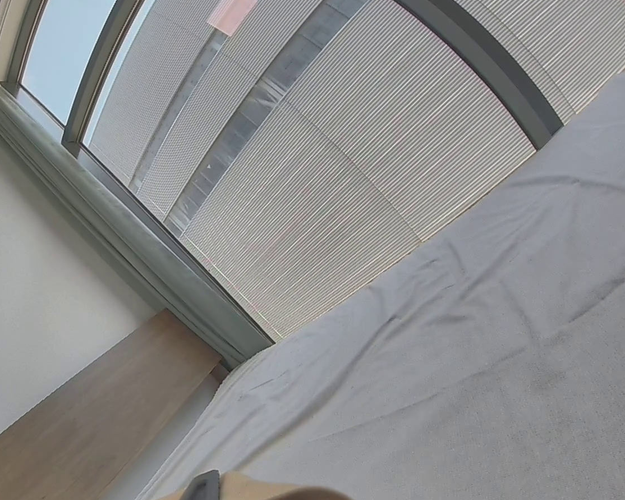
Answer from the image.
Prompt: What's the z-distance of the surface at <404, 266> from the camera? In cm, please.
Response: 90.6 cm

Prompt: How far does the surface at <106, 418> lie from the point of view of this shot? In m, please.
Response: 0.735 m

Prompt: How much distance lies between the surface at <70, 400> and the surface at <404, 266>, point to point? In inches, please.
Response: 47.9 in

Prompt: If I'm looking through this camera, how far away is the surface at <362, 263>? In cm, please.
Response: 115.7 cm

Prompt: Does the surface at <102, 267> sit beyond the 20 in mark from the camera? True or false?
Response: True

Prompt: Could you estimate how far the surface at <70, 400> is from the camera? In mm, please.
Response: 681 mm

